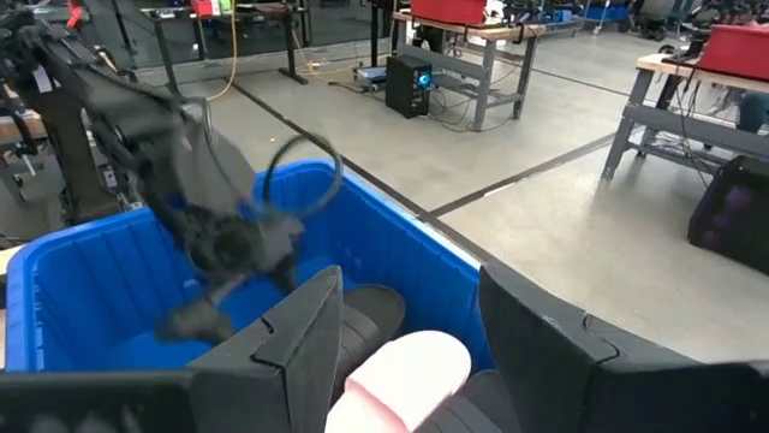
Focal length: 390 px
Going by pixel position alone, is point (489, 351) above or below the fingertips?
Below

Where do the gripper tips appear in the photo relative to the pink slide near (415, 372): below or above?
Above

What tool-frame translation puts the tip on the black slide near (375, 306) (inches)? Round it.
Left: 1 in, down: 9 in, forward: 14 in

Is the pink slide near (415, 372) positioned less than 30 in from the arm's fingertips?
Yes

